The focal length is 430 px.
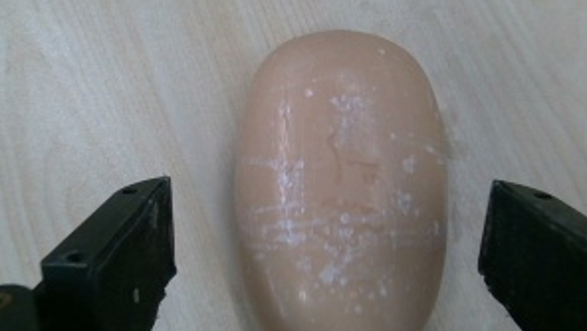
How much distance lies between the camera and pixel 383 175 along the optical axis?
0.362 ft

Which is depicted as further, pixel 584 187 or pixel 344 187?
pixel 584 187

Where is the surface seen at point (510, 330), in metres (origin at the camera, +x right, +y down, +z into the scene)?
(0.068, 0.051, 0.134)

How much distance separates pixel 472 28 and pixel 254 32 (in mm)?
71

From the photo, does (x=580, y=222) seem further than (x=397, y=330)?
No

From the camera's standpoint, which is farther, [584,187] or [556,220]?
[584,187]

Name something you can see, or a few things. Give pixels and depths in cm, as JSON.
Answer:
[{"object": "soap bar", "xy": [342, 195], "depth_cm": 10.9}]

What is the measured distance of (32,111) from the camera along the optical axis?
0.440 feet

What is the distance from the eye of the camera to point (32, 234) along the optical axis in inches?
5.16

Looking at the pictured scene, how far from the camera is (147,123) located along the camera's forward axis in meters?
0.14

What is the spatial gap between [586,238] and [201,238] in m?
0.10

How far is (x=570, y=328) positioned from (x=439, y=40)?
97 millimetres

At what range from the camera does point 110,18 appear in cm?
13.7

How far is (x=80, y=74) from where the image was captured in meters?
0.14

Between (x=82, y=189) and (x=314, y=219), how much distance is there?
7.6 centimetres

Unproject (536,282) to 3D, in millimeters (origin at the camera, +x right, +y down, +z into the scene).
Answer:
(44, 21, 78)

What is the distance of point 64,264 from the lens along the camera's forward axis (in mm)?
62

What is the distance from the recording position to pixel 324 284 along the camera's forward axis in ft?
0.35
